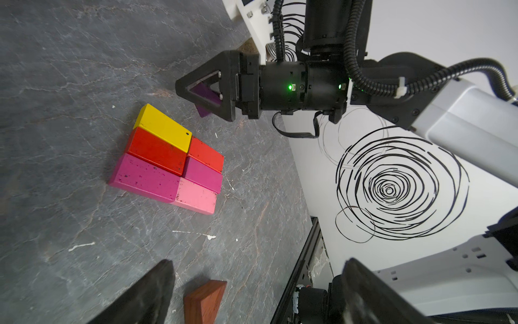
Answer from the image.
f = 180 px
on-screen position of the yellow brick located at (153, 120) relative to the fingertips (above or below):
above
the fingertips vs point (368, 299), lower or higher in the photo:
higher
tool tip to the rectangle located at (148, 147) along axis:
0.116 m
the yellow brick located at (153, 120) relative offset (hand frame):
left: 0.115 m, up: 0.037 m, forward: 0.139 m
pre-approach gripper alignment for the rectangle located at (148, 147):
left: 0.114 m, up: 0.016 m
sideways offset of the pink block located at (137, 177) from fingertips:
left: 0.116 m
